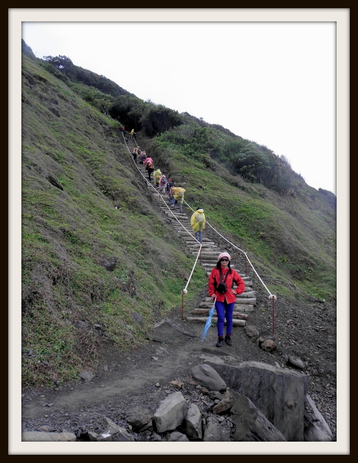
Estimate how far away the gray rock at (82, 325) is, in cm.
439.1
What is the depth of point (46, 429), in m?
2.647
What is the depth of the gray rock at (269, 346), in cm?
554.5
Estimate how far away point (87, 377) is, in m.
3.729
